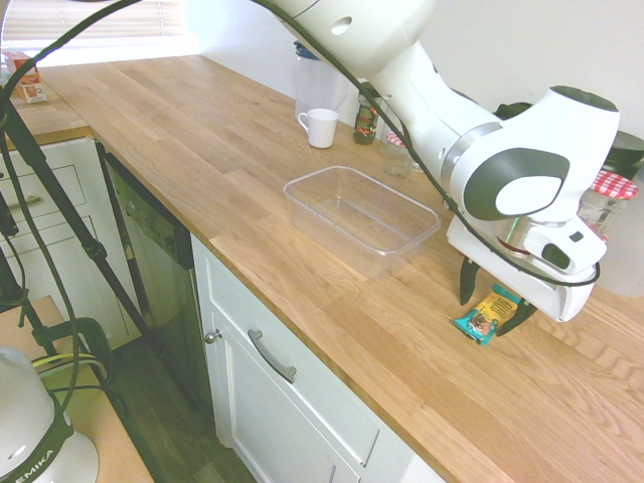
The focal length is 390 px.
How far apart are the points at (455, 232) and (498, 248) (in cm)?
7.1
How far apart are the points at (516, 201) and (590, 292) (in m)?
0.178
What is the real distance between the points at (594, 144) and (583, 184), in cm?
4.6
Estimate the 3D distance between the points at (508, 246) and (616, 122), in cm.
17.4
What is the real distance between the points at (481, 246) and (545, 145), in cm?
19.9
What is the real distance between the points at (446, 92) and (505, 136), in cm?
10.0
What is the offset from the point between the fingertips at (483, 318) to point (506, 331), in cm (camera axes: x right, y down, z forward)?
1.5, 1.0, -4.5
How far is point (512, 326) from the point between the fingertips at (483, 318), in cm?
6.0
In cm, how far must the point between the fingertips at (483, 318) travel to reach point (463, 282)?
6.6
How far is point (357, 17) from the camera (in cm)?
24.1
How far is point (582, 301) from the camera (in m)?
0.458
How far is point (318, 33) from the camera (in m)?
0.257
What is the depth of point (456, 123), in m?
0.418
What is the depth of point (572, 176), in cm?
40.0
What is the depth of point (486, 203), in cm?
38.3
